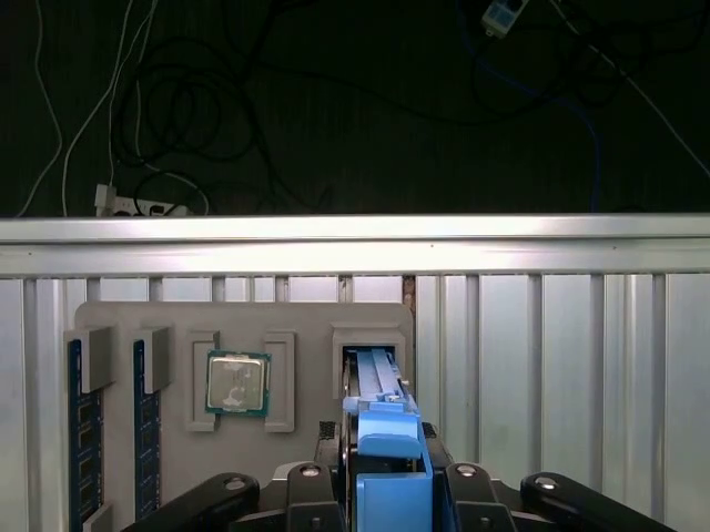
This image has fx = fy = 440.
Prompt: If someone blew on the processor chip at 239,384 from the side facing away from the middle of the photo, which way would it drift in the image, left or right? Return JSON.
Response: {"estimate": "right"}

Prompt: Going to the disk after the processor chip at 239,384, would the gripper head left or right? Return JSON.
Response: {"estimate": "right"}

